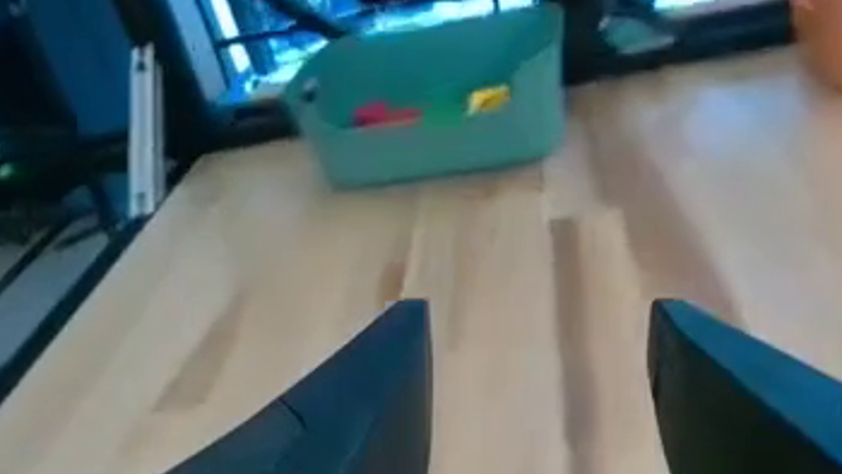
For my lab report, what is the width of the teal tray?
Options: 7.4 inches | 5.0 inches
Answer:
7.4 inches
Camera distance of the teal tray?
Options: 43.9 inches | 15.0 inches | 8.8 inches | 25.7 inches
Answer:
25.7 inches
